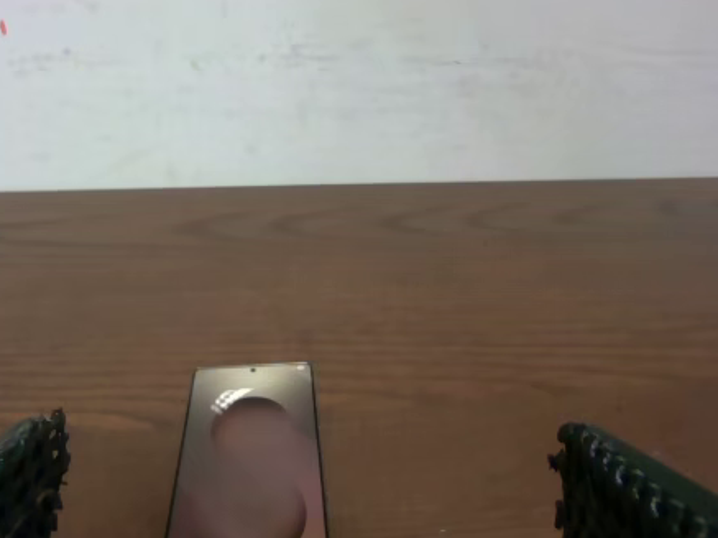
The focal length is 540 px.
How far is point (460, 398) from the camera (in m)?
0.342
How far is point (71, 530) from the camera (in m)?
0.256
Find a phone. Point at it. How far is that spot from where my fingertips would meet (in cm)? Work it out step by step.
Where the fingertips would meet: pixel (319, 451), depth ≈ 9.5 cm
Phone: pixel (248, 510), depth ≈ 27.0 cm
Ahead = object depth − fingertip depth = 27.0 − 9.5 = 17.5 cm
Right of the fingertips ≈ -3.7 cm
Down from the fingertips ≈ 9.2 cm
Total distance = √(ahead² + right² + down²) = √(17.5² + (-3.7)² + 9.2²) = 20.1 cm
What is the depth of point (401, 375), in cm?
35.8
